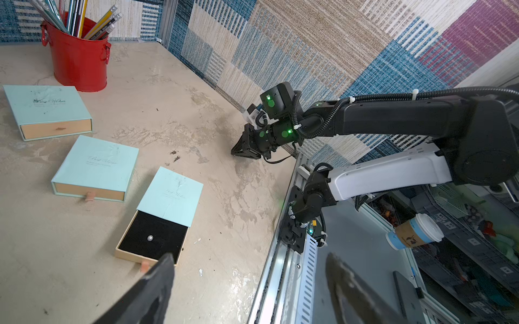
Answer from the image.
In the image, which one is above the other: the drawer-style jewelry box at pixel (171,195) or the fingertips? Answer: In the image, the drawer-style jewelry box at pixel (171,195) is above the fingertips.
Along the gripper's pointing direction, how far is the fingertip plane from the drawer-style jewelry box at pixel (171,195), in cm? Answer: 20.2 centimetres along the approach axis.
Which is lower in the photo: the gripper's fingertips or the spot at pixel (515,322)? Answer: In the photo, the spot at pixel (515,322) appears lower than the gripper's fingertips.
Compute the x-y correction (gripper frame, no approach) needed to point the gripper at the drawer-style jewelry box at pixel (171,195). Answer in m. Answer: The in-plane displacement from the gripper axis to the drawer-style jewelry box at pixel (171,195) amounts to 0.144 metres left and 0.118 metres down.
